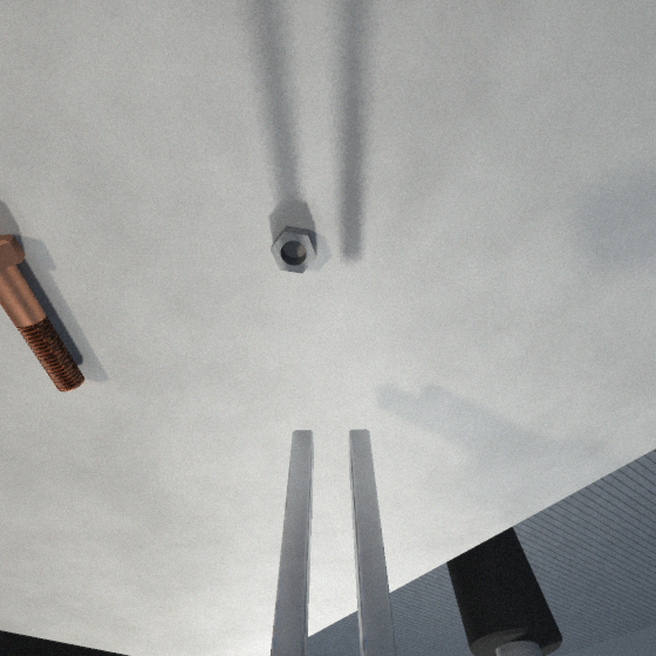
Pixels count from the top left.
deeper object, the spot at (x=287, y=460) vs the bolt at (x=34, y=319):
the spot at (x=287, y=460)
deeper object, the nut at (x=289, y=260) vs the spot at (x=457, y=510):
the spot at (x=457, y=510)
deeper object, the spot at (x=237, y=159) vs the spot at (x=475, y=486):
the spot at (x=475, y=486)
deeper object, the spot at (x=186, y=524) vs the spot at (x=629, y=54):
the spot at (x=186, y=524)
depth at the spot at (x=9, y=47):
4.4 inches
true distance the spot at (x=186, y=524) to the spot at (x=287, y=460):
4.2 inches
